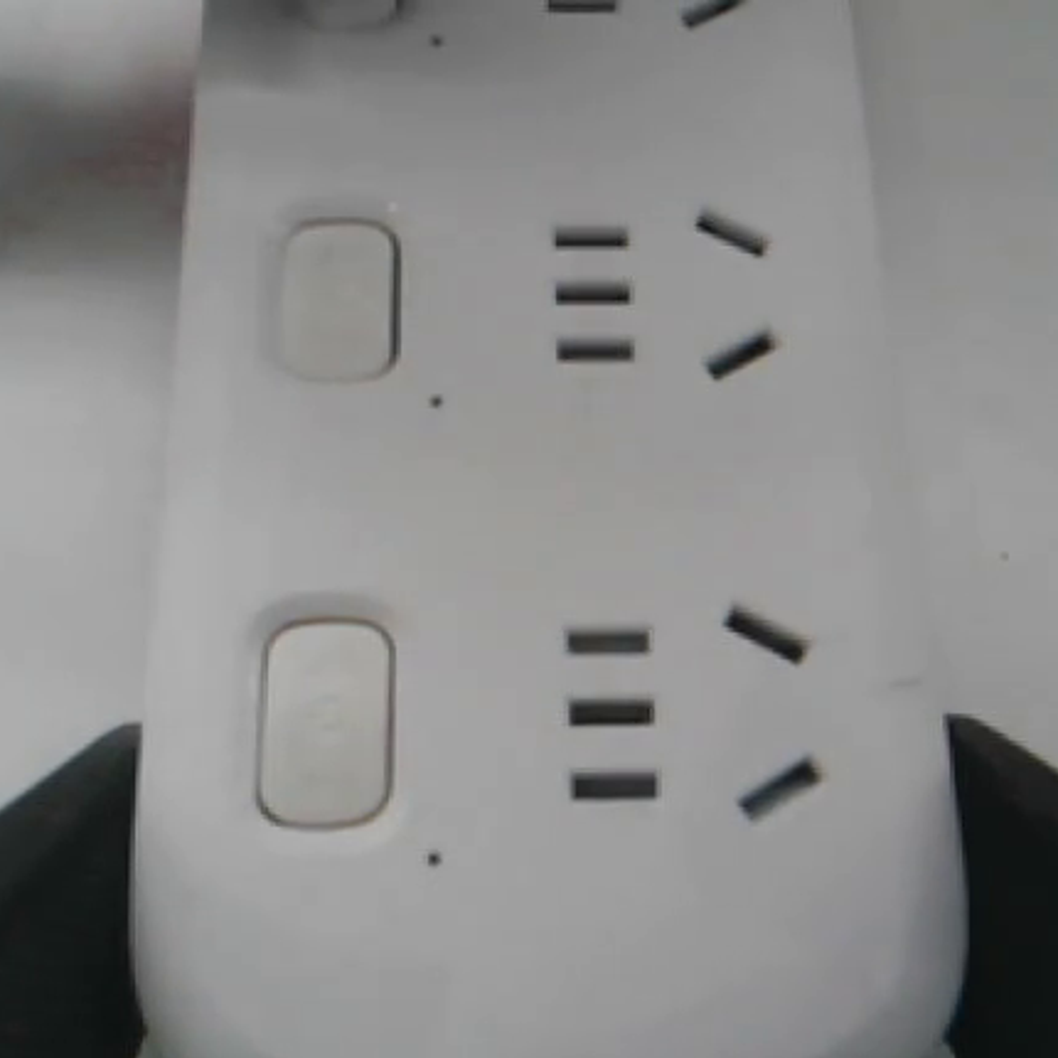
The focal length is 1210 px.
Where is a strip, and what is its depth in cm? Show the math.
Pixel: (537, 493)
Endpoints: (158, 565), (916, 565)
Apparent size = 916 - 158 = 758 px
Physical size ≈ 6.6 cm
Distance from the camera = focal length * physical size / apparent size = 1210 * 6.6 / 758 = 10.5 cm
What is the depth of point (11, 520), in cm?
13.5
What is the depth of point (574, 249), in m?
0.115
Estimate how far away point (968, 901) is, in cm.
10.1
